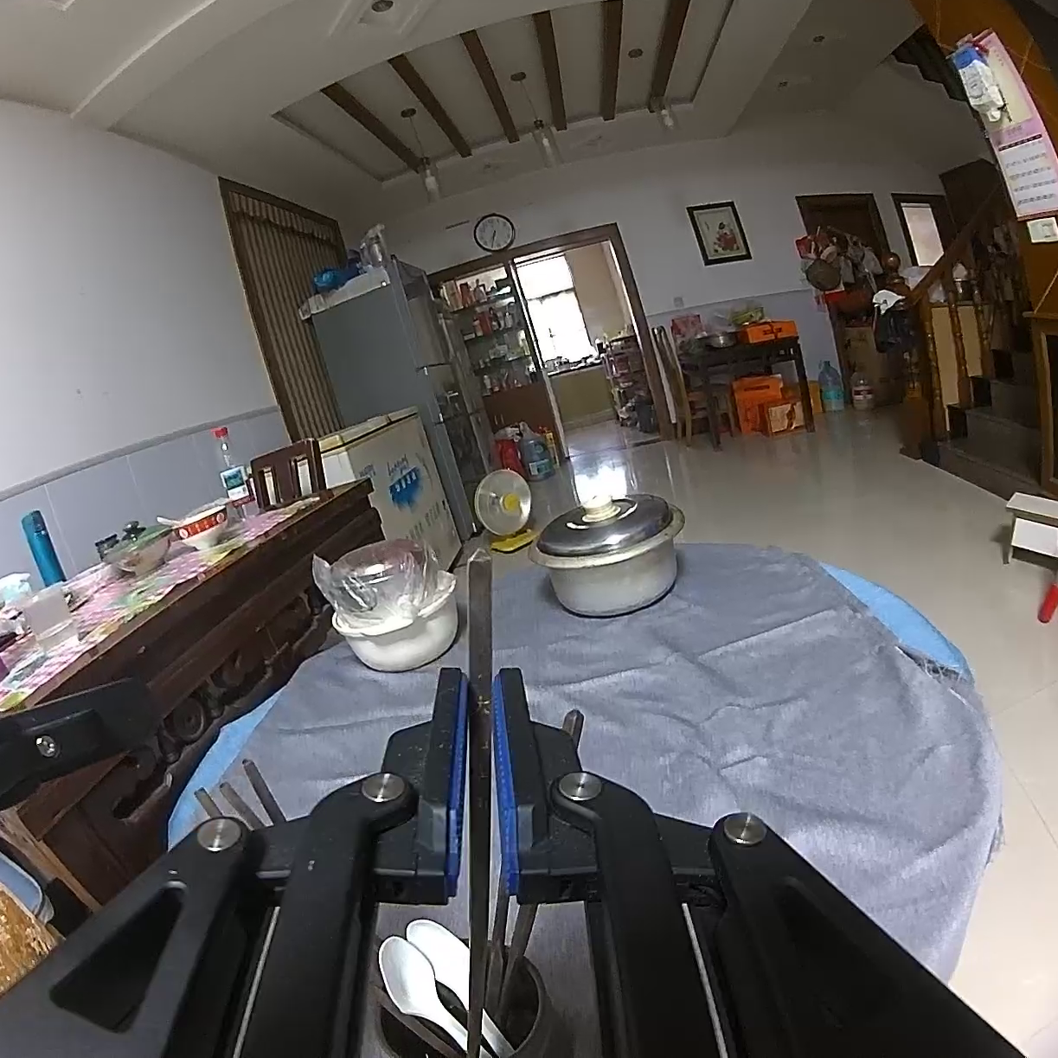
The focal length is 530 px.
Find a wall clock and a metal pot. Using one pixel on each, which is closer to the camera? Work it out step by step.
Wall clock: at (495, 232), depth: about 427.4 cm
Metal pot: at (610, 555), depth: about 64.4 cm
Comparison: 64.4 < 427.4
Closer: metal pot
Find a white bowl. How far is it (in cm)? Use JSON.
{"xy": [403, 650], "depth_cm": 69.2}
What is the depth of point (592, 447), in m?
4.867
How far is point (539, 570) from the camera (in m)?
0.925
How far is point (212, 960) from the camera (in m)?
0.043
